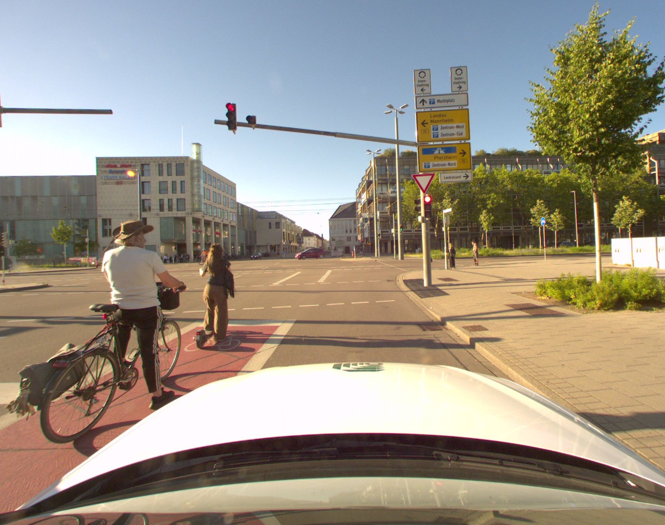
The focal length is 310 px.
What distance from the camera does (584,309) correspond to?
597 centimetres

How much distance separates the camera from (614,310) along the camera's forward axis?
570 centimetres

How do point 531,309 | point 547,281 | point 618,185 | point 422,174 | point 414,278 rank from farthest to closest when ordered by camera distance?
point 618,185
point 414,278
point 422,174
point 547,281
point 531,309

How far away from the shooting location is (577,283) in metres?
6.43

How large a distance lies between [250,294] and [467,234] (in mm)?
63925

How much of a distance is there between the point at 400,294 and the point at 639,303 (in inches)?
216

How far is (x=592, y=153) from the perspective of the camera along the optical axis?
6.54 meters

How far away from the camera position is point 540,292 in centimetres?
772

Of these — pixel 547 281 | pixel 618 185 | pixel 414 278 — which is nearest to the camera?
pixel 547 281

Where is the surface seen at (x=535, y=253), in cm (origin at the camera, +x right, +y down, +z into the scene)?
(2012, -83, 2918)

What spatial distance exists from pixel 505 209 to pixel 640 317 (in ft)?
182

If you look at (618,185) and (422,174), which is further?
(618,185)

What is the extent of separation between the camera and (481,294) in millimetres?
8537

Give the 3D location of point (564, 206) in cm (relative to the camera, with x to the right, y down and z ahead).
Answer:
(4306, -1013, 5386)

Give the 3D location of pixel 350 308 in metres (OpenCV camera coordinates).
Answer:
(0.48, 1.11, 7.57)

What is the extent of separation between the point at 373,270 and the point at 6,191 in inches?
3120

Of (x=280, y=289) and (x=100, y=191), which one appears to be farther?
(x=100, y=191)

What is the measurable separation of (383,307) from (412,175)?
5.57 metres

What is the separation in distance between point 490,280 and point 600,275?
457 centimetres

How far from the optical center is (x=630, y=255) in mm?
14365

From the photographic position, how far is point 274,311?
7.54 m

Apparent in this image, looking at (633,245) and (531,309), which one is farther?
(633,245)

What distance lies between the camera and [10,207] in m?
63.2
